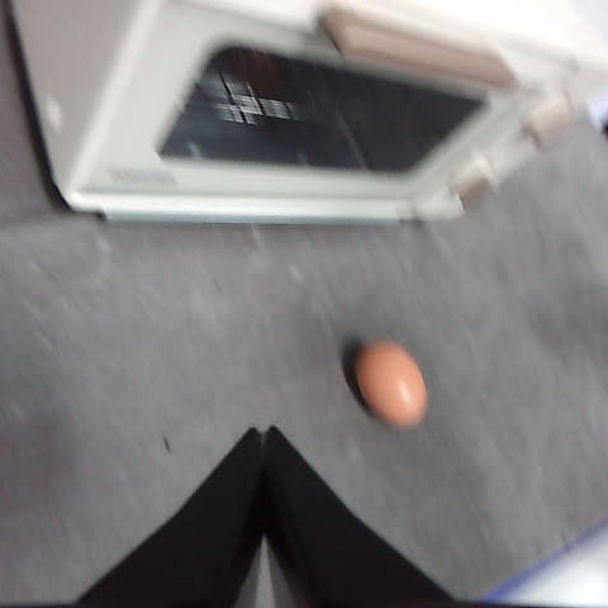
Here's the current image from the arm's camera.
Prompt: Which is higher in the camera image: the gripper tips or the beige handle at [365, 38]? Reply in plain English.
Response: The beige handle at [365, 38] is higher in the camera image.

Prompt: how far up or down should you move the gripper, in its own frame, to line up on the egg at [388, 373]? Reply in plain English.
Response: The gripper's vertical error to the egg at [388, 373], expressed in its own frame, is 11 centimetres down.

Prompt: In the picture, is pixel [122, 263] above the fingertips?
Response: Yes.

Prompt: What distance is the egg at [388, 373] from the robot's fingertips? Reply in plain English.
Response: The Euclidean distance from the gripper fingertips to the egg at [388, 373] is 28 centimetres.

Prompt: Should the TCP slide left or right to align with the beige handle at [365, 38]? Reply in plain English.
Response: To bring the tool in line with the beige handle at [365, 38], nudge it right.

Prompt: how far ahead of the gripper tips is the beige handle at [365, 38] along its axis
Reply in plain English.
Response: Along the tool axis, the beige handle at [365, 38] sits beyond the tool tip by 19 centimetres.

